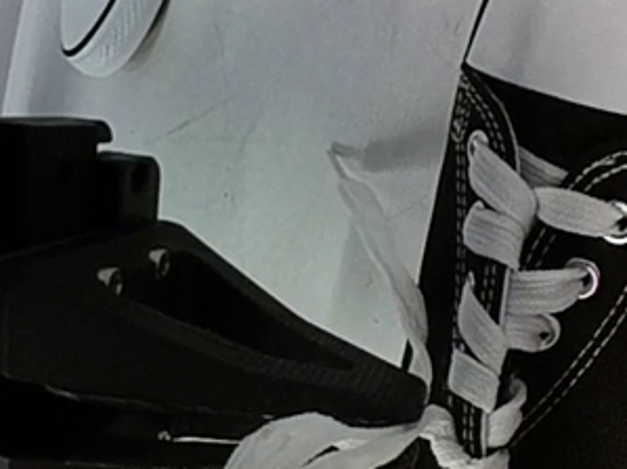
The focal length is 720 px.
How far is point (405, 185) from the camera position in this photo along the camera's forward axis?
0.781 feet

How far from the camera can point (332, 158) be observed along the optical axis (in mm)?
252

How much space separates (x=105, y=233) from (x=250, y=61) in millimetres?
174

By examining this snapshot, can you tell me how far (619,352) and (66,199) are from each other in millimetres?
127

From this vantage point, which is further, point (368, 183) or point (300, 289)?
point (300, 289)

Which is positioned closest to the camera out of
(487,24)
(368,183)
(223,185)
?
(487,24)

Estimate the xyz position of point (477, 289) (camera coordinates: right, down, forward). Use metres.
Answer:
(0.036, 0.013, 0.158)

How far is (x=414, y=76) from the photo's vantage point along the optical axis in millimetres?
236

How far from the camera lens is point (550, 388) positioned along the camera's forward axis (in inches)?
6.41

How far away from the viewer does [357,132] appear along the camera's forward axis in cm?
25.7

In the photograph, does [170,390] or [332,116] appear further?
[332,116]

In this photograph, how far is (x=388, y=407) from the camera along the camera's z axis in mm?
140

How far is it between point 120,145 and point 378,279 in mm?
225

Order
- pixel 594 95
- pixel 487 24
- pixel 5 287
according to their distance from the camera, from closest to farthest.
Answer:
pixel 5 287 → pixel 594 95 → pixel 487 24

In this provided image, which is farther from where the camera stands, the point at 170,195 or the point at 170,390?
the point at 170,195

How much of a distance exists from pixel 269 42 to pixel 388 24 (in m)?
0.07

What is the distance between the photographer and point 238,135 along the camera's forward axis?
317 millimetres

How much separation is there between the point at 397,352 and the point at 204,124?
0.519 feet

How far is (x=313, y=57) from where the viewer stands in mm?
277

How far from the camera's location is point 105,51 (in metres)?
0.37

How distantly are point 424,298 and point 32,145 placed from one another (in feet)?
0.35

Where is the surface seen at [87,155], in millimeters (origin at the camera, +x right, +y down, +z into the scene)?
(-51, -18, 158)

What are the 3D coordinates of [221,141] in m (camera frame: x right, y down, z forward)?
(-0.042, -0.043, 0.326)
